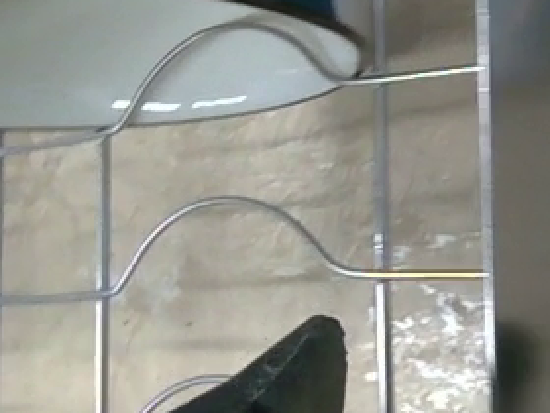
the spot at 73,81 depth:
21.6 cm
the spot at 464,378 depth value:
20.7 cm
point-to-point distance the spot at 187,366–the spot at 222,136:
6.9 cm
shallower of the spot at 446,134 and the spot at 199,168:
The spot at 446,134
the spot at 464,378 / the spot at 332,384 distance:
7.9 cm
